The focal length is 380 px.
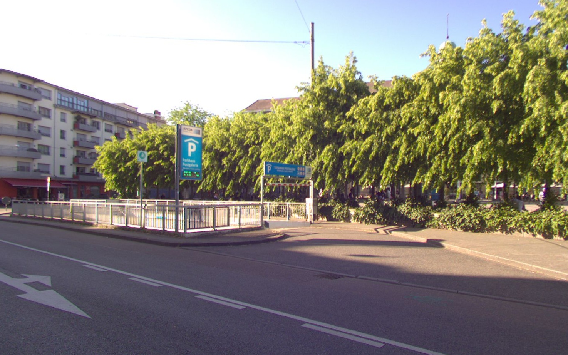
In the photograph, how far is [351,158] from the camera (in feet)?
61.7

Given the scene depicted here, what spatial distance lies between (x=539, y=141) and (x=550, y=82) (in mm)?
1809

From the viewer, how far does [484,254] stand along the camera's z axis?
9766 millimetres

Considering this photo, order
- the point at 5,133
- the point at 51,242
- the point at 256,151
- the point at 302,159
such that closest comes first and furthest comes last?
the point at 51,242 → the point at 302,159 → the point at 256,151 → the point at 5,133

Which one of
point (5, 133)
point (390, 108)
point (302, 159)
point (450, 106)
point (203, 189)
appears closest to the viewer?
point (450, 106)

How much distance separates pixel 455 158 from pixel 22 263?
45.5 feet

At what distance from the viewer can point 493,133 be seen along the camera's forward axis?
1295cm

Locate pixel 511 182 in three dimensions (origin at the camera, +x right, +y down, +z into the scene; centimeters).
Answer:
(806, 18, 1382)

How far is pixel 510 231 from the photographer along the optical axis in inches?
531

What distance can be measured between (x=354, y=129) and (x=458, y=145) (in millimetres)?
5696

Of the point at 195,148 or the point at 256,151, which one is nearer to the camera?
the point at 195,148

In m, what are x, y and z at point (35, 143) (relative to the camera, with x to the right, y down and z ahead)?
(-37.06, -4.93, 56.64)

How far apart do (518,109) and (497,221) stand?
372 centimetres

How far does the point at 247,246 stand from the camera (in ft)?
38.8

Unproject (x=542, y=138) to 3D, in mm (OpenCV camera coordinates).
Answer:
(8052, -1177, 12198)

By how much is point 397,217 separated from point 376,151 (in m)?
2.97

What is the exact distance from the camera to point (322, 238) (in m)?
13.7

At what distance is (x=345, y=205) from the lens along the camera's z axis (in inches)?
808

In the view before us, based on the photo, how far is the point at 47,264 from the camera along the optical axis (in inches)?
322

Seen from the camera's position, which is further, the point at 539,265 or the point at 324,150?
the point at 324,150

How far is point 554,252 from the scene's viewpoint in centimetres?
964

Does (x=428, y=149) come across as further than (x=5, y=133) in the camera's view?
No

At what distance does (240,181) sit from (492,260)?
19.9 metres
